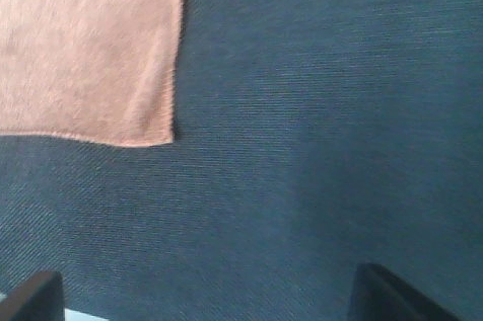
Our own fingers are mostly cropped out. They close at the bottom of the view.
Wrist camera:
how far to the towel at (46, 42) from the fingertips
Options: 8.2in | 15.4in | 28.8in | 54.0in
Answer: 8.2in
